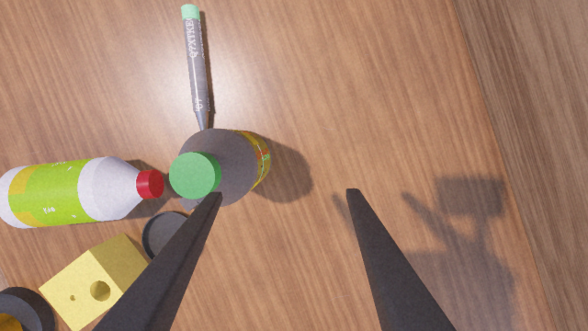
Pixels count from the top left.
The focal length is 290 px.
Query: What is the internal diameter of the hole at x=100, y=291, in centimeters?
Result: 2
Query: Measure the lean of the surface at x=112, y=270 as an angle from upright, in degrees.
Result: 1
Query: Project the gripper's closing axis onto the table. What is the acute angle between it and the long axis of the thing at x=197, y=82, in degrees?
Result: 87
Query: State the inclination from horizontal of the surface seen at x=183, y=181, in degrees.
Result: 0
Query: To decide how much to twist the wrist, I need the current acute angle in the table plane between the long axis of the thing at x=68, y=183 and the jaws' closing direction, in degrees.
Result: 5
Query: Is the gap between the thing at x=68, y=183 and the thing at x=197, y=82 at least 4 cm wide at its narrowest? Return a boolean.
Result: True
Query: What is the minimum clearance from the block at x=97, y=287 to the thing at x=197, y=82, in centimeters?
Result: 15
